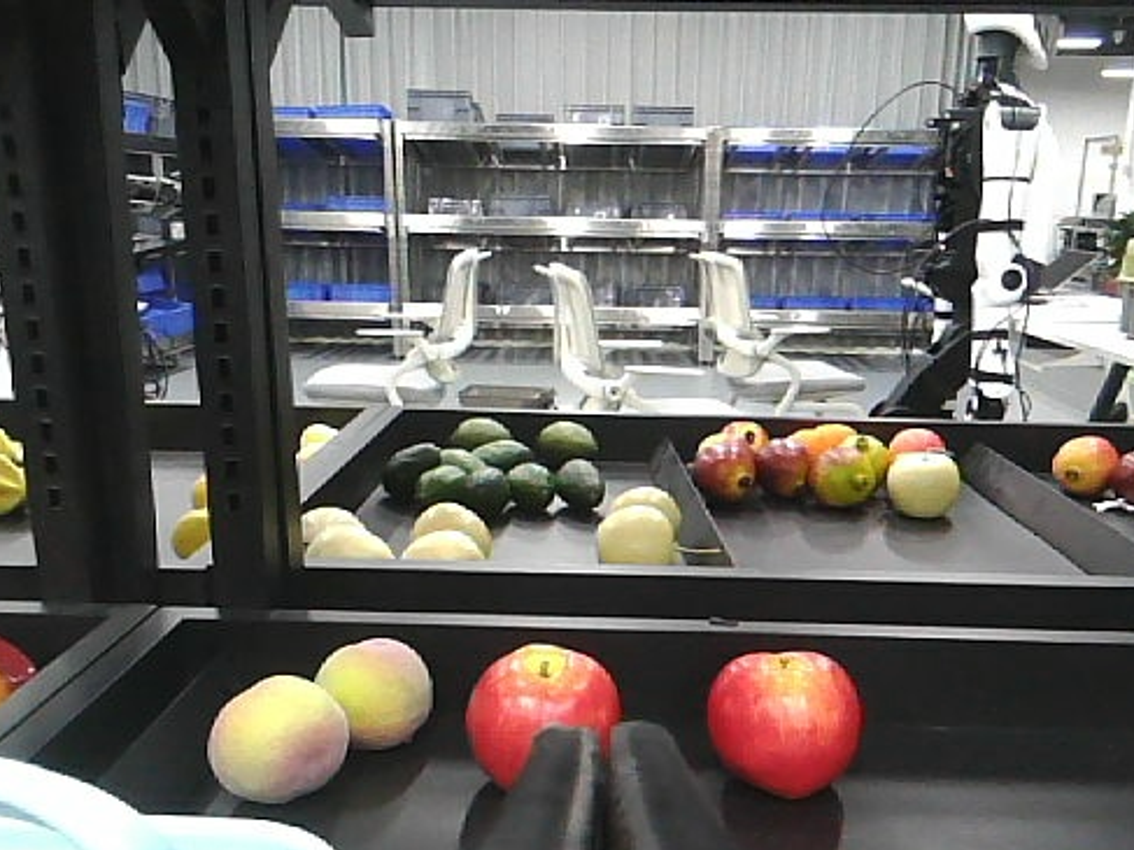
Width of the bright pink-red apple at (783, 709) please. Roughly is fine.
About 0.10 meters

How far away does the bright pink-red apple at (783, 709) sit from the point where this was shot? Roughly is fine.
About 0.70 meters

